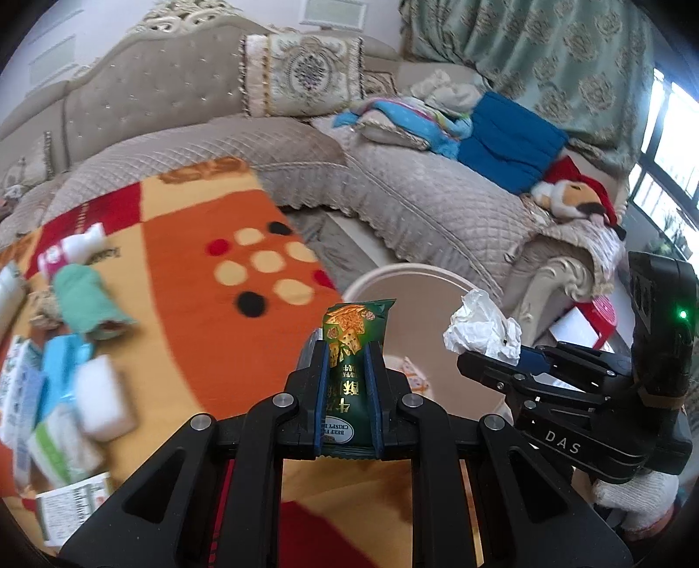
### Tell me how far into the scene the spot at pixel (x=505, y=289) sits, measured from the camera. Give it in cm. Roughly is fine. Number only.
64

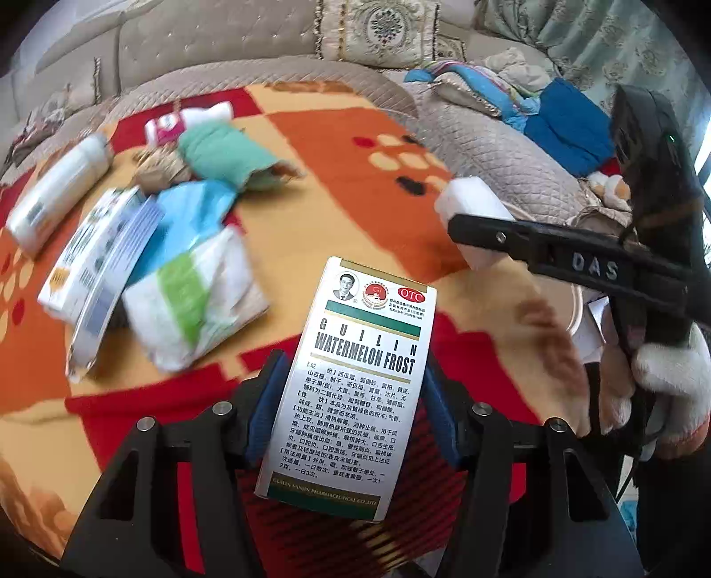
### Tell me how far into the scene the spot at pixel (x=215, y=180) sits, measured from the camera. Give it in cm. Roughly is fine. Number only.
19

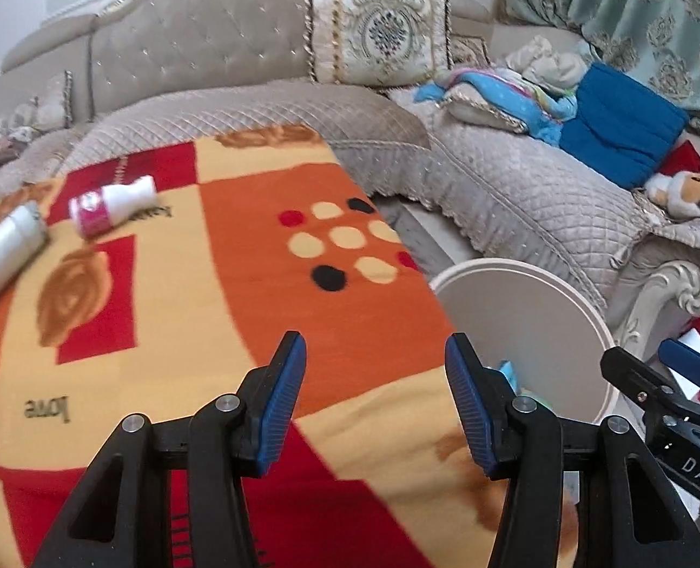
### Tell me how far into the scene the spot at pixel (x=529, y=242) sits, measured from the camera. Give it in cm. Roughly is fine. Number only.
76

